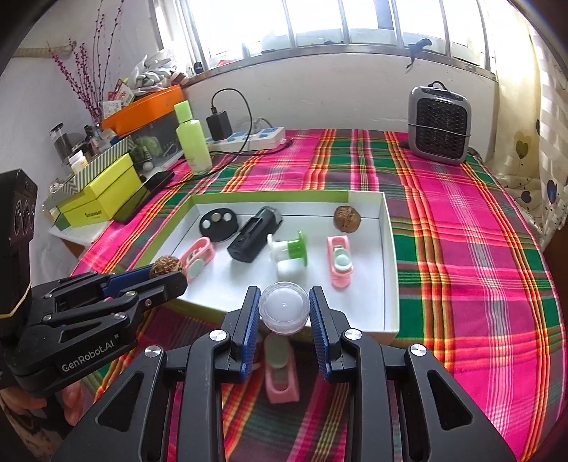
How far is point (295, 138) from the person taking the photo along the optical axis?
0.450 metres

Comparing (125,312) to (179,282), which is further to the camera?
(179,282)

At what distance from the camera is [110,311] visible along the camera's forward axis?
0.292 feet

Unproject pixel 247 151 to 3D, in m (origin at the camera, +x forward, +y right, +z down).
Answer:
(0.443, -0.076, -0.187)

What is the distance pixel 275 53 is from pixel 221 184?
0.408 m

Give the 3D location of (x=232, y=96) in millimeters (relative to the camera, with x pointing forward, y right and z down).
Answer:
(534, -147, -417)

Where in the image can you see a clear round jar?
(283, 312)

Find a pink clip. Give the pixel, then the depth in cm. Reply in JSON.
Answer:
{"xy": [280, 377], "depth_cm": 11.8}

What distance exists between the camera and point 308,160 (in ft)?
1.168

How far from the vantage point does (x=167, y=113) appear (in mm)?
484

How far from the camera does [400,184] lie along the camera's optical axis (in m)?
0.265

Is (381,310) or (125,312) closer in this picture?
(125,312)

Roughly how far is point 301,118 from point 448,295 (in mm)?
554

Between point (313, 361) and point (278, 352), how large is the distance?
0.030 metres

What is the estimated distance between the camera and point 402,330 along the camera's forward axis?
0.451 feet

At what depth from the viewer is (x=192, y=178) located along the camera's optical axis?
40.3cm

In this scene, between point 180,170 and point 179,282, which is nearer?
point 179,282

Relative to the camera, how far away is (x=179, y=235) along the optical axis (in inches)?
10.08

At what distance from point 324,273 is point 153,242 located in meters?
0.185
